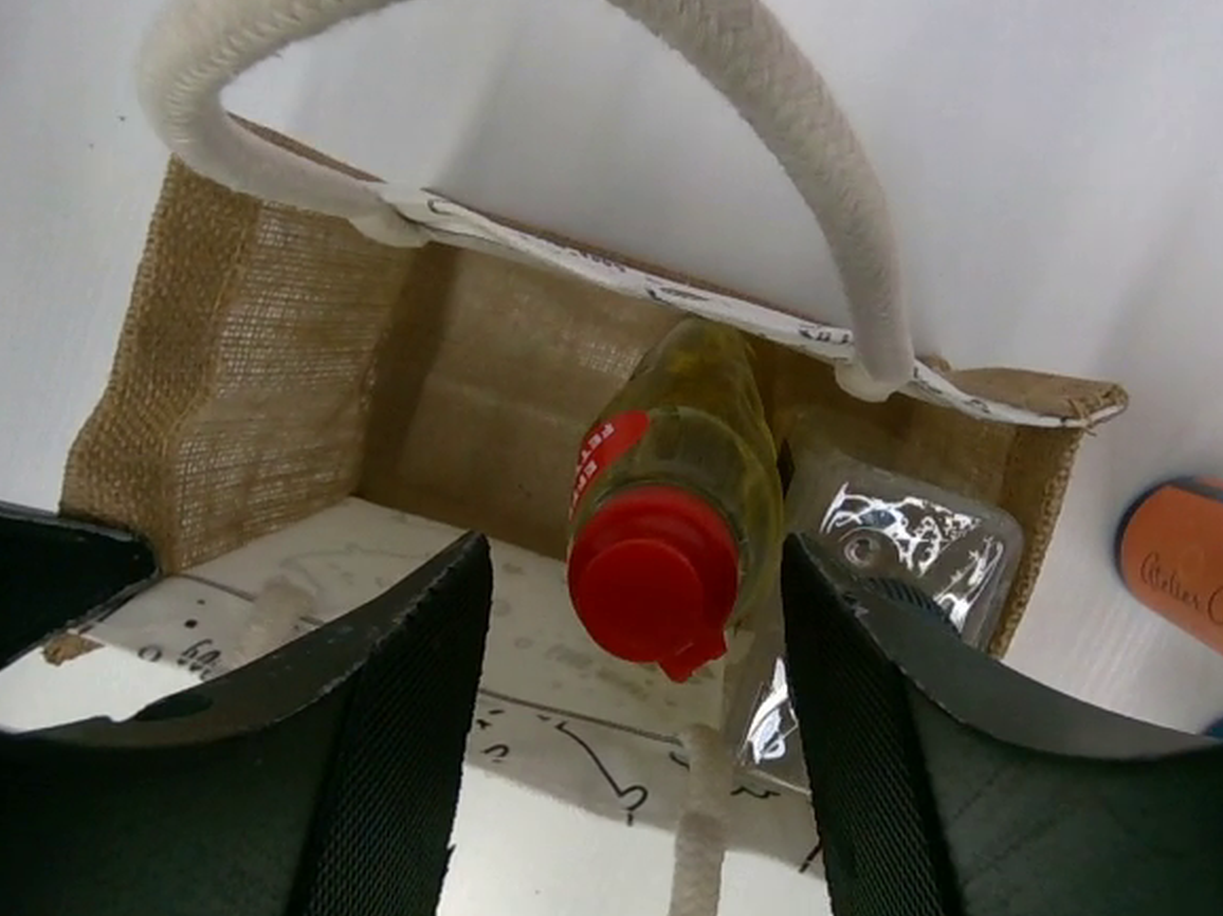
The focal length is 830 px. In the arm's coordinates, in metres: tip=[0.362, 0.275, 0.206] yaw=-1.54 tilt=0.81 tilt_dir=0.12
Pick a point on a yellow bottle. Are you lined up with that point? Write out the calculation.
Yellow bottle: pixel (676, 468)
Going straight down, the gripper lands at: (632, 542)
Offset right in the image ≈ 0.007 m
Offset up in the image ≈ 0.013 m
Image right, in the arm's axes = (cos(yaw), sin(yaw)) = (cos(-1.54), sin(-1.54)) = (0.031, -1.000)
Image up, in the arm's axes = (-sin(yaw), cos(yaw)) = (1.000, 0.031)
Move = offset right · image right + offset up · image up = 0.007 · (0.031, -1.000) + 0.013 · (1.000, 0.031) = (0.013, -0.007) m
New position = tip + move = (0.362, 0.275) + (0.013, -0.007) = (0.375, 0.268) m
Distance to move = √(0.013² + (-0.007)²) = 0.015 m
Lined up (within 0.02 m)? 0.015 < 0.02, so yes
